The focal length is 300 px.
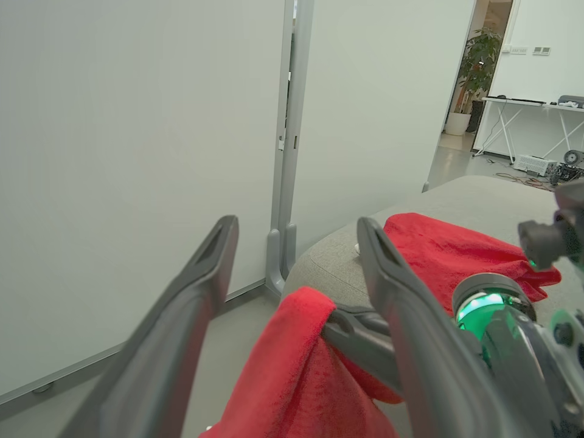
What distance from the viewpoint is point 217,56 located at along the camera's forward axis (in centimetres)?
54.9

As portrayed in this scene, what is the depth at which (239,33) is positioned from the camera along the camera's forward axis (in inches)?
22.22

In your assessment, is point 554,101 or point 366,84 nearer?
point 366,84

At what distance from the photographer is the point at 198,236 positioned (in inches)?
26.45

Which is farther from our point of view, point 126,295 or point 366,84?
point 366,84

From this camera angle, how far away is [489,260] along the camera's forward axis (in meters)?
0.41

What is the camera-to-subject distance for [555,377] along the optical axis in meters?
0.10

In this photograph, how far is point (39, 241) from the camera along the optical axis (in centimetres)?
45.8

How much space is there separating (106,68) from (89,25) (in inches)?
2.34

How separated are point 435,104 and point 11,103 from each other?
140.1 centimetres

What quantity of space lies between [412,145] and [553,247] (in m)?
1.28

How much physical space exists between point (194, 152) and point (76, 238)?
0.850ft

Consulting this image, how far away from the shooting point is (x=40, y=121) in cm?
40.2

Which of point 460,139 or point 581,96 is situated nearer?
point 581,96

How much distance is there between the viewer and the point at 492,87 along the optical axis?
343.0 centimetres

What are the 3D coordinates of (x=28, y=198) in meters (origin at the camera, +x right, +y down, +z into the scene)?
(-0.397, -0.031, 0.427)

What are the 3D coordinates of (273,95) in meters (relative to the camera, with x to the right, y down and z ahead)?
(-0.042, -0.289, 0.679)
